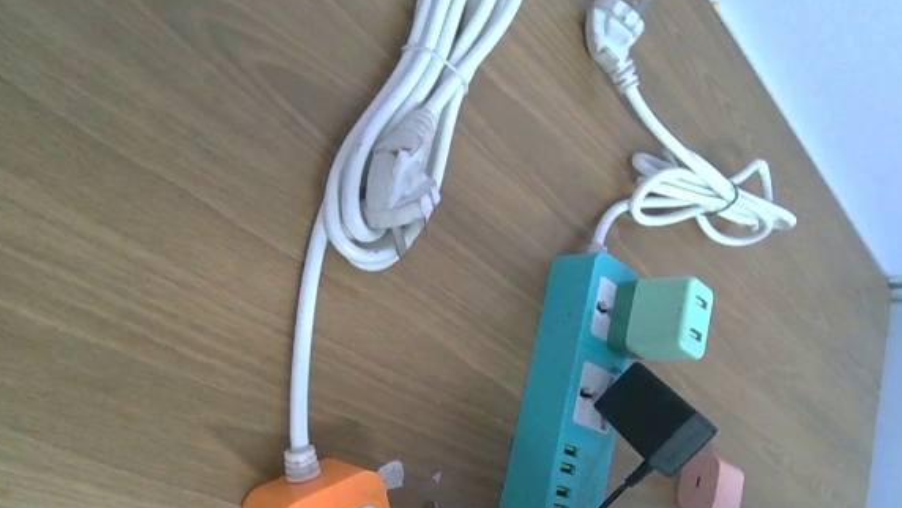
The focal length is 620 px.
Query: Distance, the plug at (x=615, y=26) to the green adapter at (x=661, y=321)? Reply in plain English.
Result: A string stretched from the plug at (x=615, y=26) to the green adapter at (x=661, y=321) would measure 18.3cm.
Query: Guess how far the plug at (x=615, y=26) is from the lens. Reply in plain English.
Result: From the lens, the plug at (x=615, y=26) is about 36.5cm away.
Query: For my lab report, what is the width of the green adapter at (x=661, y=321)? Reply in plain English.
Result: A gripper closing on the green adapter at (x=661, y=321) needs an opening of about 5.0cm.
